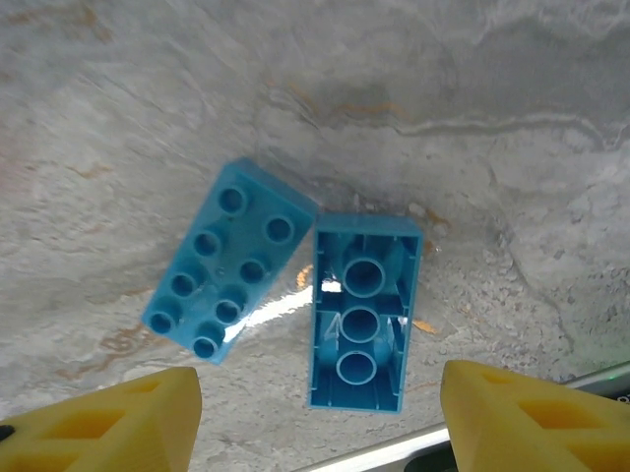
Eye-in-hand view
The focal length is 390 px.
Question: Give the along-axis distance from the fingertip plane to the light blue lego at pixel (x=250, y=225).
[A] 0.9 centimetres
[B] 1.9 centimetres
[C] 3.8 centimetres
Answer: C

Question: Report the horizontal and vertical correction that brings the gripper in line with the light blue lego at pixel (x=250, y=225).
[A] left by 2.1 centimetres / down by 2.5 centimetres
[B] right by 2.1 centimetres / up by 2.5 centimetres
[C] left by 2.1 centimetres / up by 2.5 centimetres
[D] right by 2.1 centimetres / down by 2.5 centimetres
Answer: C

